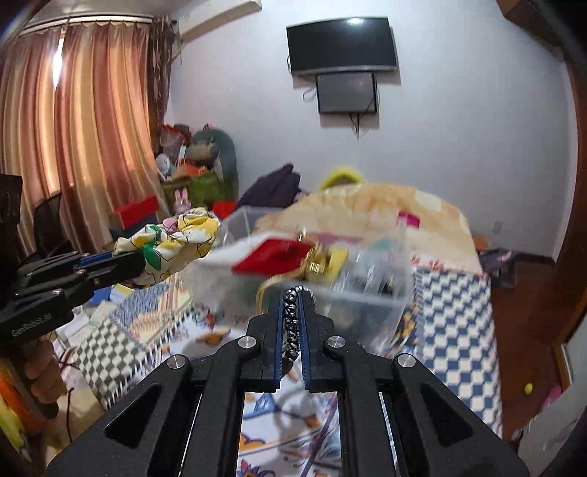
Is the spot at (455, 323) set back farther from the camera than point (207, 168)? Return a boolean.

false

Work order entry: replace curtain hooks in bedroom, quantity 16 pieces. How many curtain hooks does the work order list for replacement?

The work order lists 16 pieces.

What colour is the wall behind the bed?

The wall is a pale grey-white.

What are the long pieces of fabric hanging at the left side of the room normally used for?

Covering a window

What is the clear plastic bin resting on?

A bed

